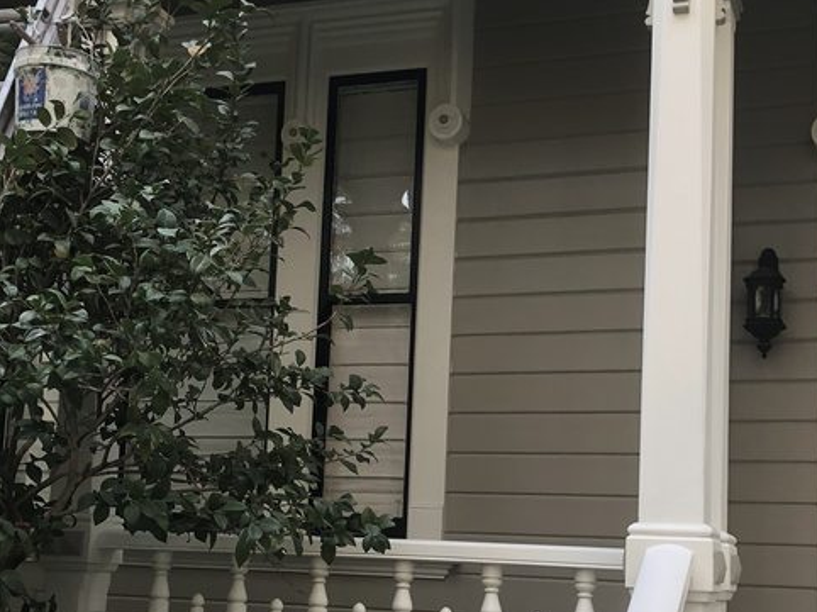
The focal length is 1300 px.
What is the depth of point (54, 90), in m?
3.87
